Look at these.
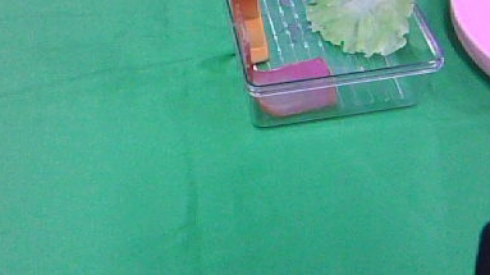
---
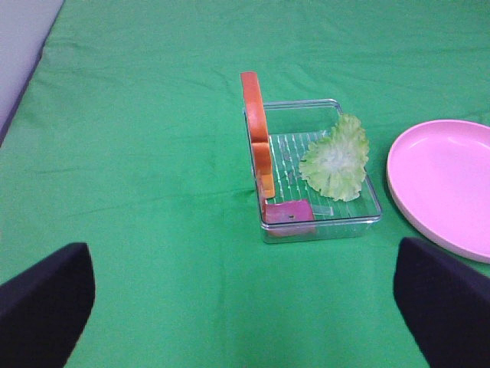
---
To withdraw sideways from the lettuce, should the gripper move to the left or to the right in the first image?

left

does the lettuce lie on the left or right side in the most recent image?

right

